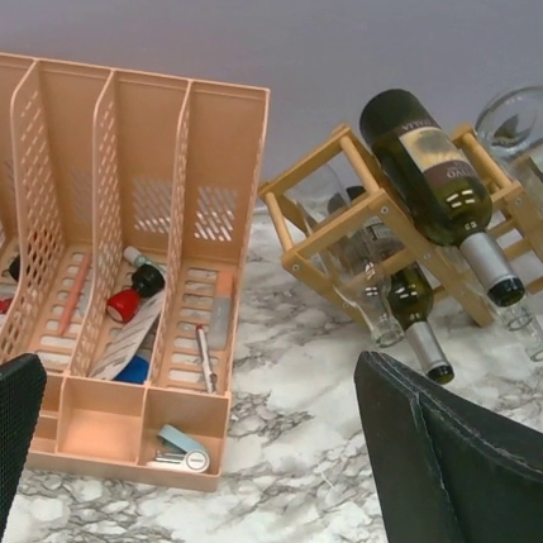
What's the horizontal offset of the rack located at (99, 158) from the tool tip in this view? No need to be exact. Spell it out. -> left by twelve centimetres
Find the distance between the rack located at (99, 158) and the camera. No need to be exact. Spell it out. -> fifty-five centimetres
